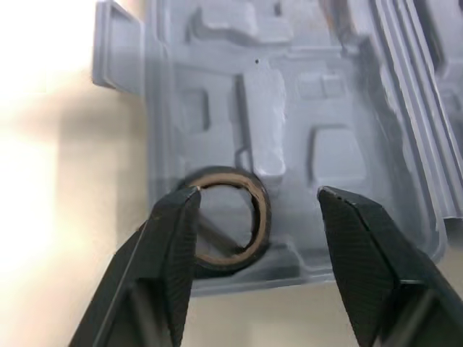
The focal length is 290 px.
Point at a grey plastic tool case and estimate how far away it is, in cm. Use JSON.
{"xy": [307, 94], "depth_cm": 14.4}
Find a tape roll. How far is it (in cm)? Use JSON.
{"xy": [210, 267], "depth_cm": 10.9}
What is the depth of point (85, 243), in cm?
12.2
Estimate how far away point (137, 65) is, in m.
0.123
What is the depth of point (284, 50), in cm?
14.8
